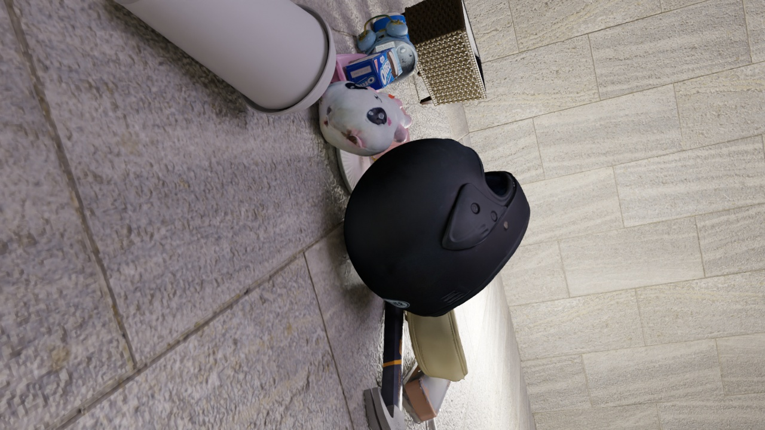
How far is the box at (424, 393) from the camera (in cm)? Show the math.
Endpoints: (440, 378), (416, 422)
True size ~ 9.6 cm
Apparent size = sqrt((440 - 416)**2 + (422 - 378)**2) = 50 px
Focal length ~ 550 px
Depth = focal length * true size / apparent size = 550 * 9.6 / 50 = 105.6 cm
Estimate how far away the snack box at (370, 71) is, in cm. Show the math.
Endpoints: (348, 80), (399, 61)
True size ~ 10.3 cm
Apparent size = sqrt((399 - 348)**2 + (80 - 61)**2) = 54 px
Depth = focal length * true size / apparent size = 550 * 10.3 / 54 = 104.9 cm
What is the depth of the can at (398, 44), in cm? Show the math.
Endpoints: (382, 17), (402, 79)
True size ~ 16.2 cm
Apparent size = sqrt((402 - 382)**2 + (79 - 17)**2) = 65 px
Depth = focal length * true size / apparent size = 550 * 16.2 / 65 = 137.1 cm
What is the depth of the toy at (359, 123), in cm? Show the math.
Endpoints: (319, 119), (411, 119)
True size ~ 15.1 cm
Apparent size = 411 - 319 = 92 px
Depth = focal length * true size / apparent size = 550 * 15.1 / 92 = 90.3 cm
